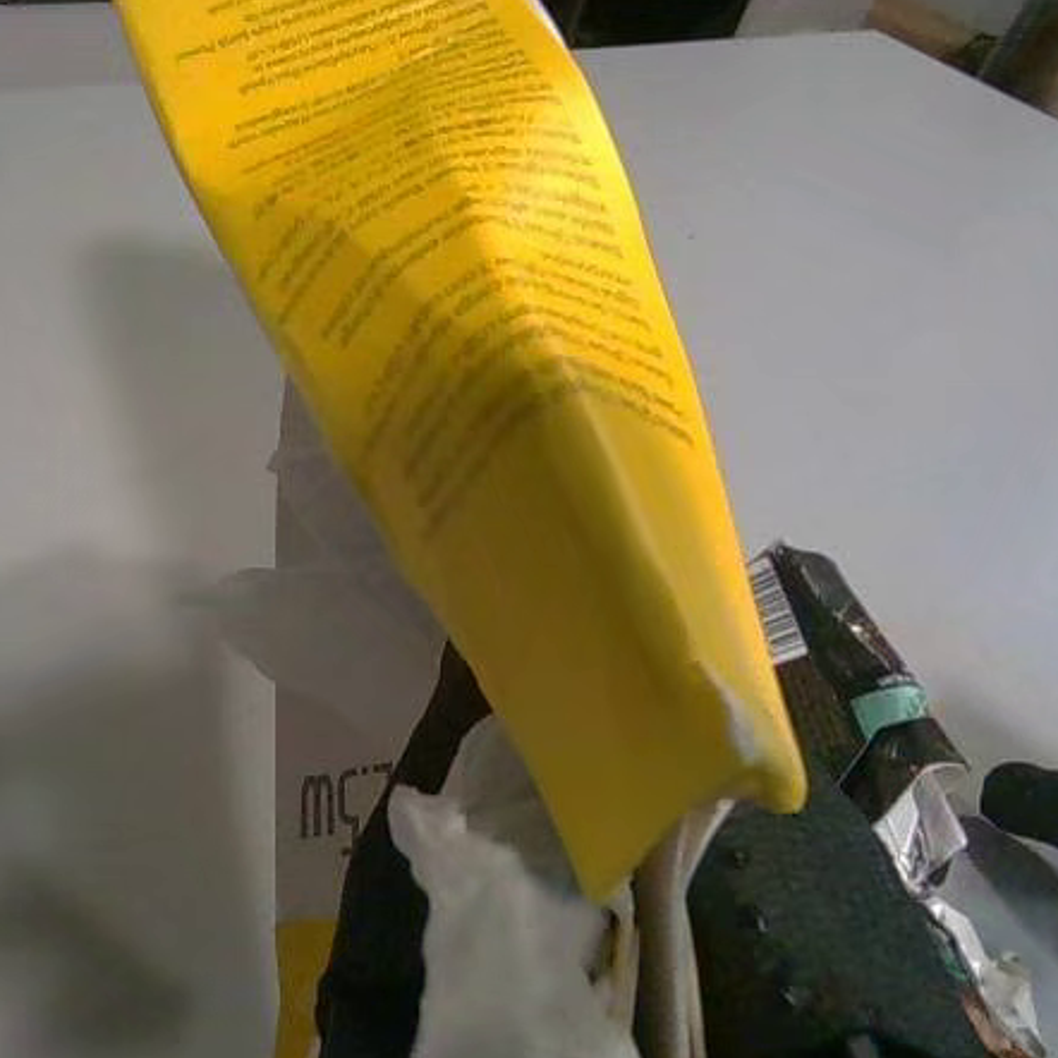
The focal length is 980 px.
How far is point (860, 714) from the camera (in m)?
0.23
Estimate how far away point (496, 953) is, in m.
0.06
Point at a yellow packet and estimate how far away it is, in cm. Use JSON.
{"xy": [398, 156], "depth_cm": 8.5}
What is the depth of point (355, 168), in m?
0.09
